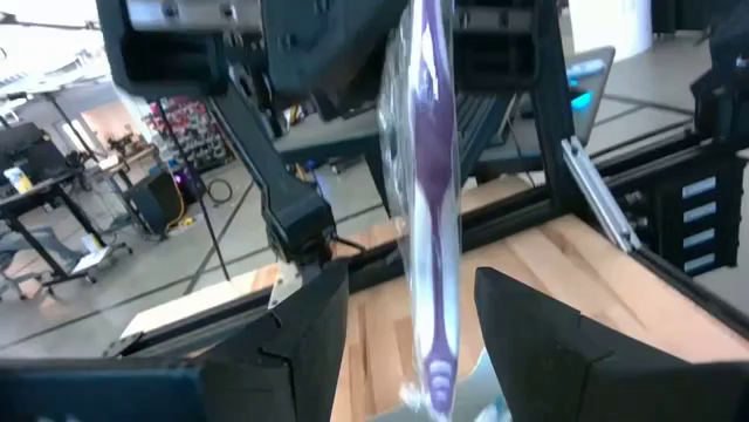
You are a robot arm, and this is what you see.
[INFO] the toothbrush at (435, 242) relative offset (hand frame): right 0.3 in, up 0.3 in and forward 0.4 in
